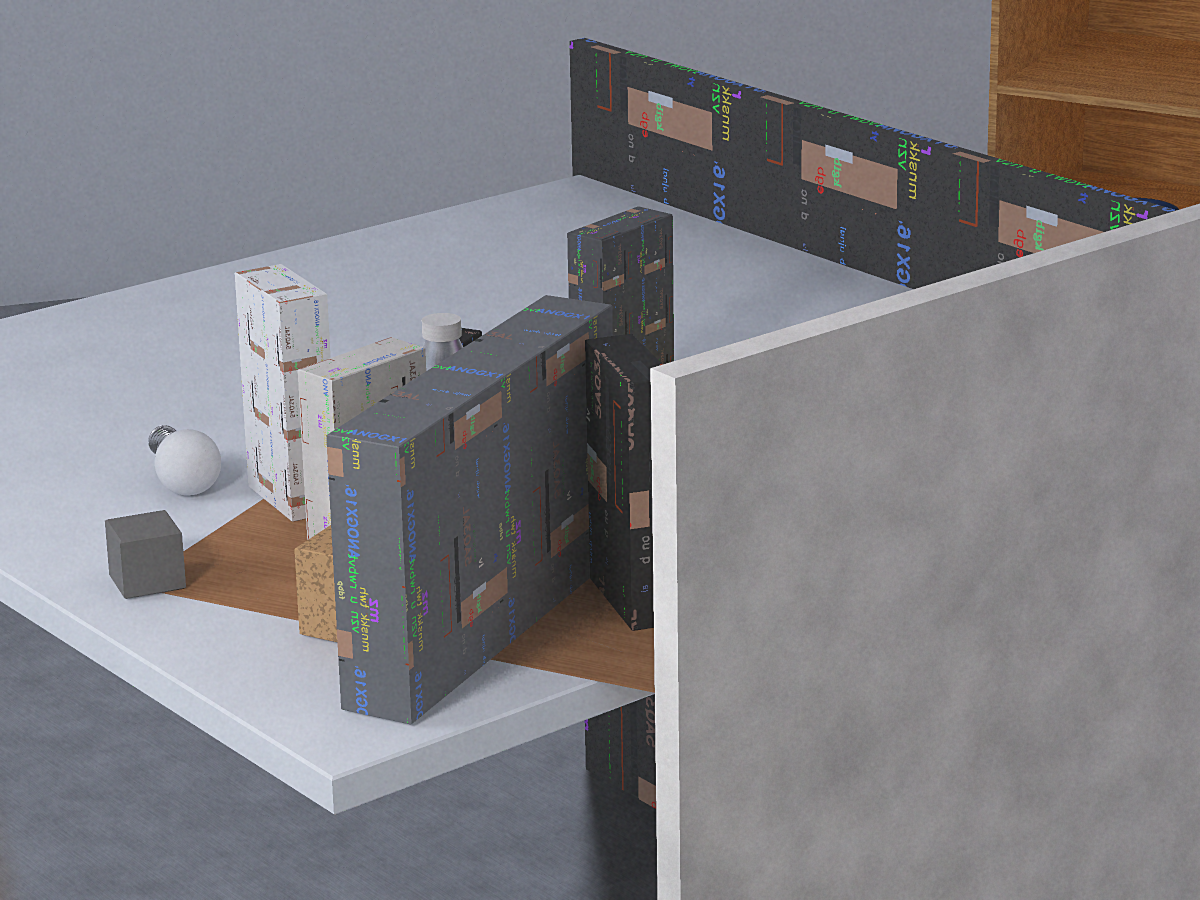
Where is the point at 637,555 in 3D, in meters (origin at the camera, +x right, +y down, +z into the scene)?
(0.026, 0.074, 2.217)

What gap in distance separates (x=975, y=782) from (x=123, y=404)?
3.448 ft

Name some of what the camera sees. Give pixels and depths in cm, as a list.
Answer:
- box (461,509): 212.3 cm
- cube (145,554): 229.8 cm

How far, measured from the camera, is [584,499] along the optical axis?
2294mm

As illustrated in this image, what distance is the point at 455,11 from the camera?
16.859 feet

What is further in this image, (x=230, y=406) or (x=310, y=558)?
(x=230, y=406)

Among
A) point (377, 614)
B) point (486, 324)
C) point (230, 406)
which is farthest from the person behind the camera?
point (486, 324)

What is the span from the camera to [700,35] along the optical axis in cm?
527.0

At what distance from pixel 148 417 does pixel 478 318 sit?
0.361 m

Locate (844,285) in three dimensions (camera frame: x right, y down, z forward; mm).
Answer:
(229, -154, 2943)

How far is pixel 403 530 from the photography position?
205.4 cm

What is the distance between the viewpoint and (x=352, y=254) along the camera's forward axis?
3057mm

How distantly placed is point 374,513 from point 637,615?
259 millimetres

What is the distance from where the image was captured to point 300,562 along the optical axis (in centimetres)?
221.9

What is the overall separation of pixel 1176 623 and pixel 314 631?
62.6cm

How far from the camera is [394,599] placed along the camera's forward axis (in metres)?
2.076

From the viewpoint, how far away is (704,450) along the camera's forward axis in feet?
5.441

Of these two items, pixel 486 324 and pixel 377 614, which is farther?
pixel 486 324
